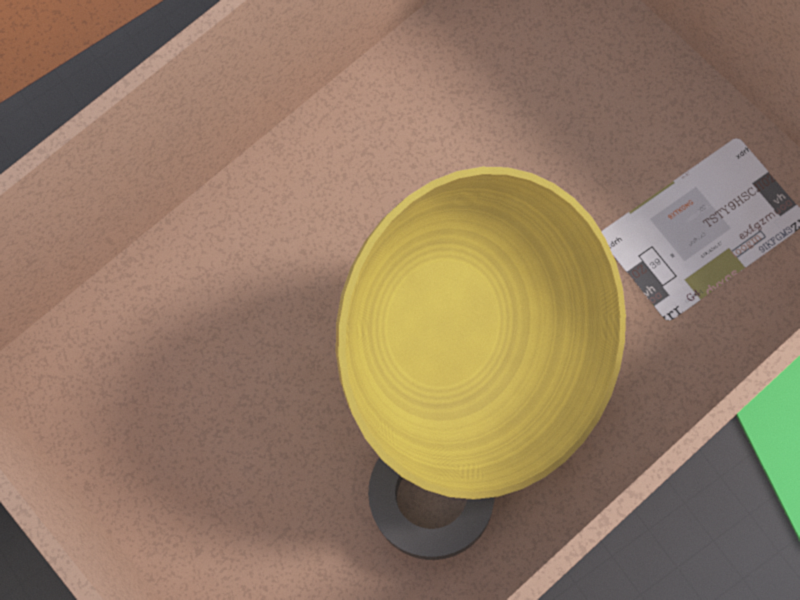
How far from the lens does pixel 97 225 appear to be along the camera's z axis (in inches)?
22.72

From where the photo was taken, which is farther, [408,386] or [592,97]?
[592,97]

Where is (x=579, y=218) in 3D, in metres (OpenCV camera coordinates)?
(0.077, -0.035, 0.546)

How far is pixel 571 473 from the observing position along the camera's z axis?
1.890ft

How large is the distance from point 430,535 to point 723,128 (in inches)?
9.66

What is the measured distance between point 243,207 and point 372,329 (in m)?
0.11

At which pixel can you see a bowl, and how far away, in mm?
(481,332), 573 mm

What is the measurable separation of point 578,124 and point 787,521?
0.695 feet

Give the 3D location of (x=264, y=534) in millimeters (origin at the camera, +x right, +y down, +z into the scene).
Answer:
(-61, 106, 574)

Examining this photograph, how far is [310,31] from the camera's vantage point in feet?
1.90

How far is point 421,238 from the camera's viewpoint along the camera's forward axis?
551 millimetres

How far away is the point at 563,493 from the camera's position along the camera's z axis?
0.57 m

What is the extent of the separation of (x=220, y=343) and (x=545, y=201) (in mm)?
170

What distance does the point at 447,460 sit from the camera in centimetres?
54.8

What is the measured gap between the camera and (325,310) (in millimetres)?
603

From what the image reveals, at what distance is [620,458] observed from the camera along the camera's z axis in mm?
577

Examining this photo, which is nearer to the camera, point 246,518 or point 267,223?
point 246,518

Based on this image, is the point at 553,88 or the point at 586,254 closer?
the point at 586,254
